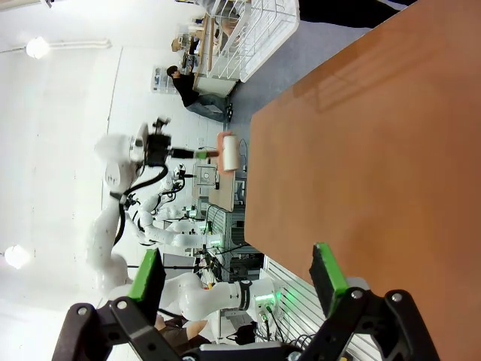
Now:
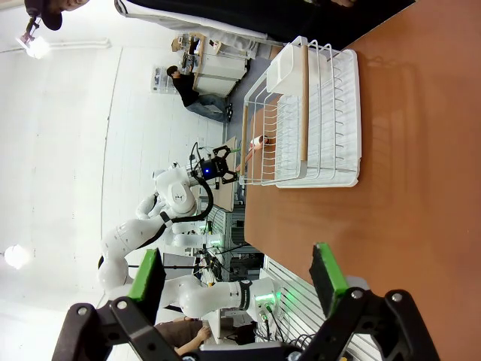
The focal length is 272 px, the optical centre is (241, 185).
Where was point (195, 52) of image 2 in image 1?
[195, 52]
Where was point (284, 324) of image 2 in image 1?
[284, 324]
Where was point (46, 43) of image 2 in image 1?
[46, 43]
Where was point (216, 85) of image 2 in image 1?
[216, 85]
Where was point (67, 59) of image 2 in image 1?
[67, 59]
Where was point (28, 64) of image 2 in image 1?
[27, 64]
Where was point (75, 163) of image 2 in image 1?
[75, 163]
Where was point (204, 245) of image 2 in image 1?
[204, 245]
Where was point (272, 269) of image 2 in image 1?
[272, 269]
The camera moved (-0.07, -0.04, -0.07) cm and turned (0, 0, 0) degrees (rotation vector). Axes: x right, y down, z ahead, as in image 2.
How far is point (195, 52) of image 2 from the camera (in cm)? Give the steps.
In image 1: (195, 52)
Lens distortion: too large to triangulate
Estimated depth ≈ 346.2 cm
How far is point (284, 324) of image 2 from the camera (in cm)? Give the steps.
In image 1: (284, 324)
Lens distortion: too large to triangulate
Estimated depth ≈ 91.4 cm
